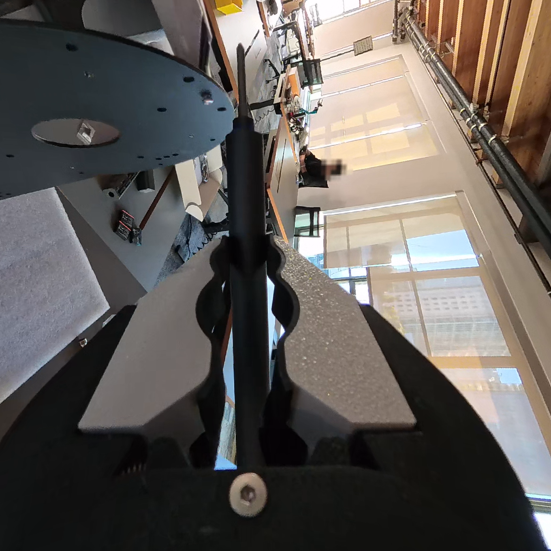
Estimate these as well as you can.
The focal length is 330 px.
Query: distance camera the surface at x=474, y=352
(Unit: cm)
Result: 356.0
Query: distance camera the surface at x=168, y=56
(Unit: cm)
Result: 11.0
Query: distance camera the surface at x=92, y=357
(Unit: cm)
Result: 7.6
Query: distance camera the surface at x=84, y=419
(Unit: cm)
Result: 6.3
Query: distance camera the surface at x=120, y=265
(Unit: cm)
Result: 46.4
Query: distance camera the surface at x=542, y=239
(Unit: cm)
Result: 326.3
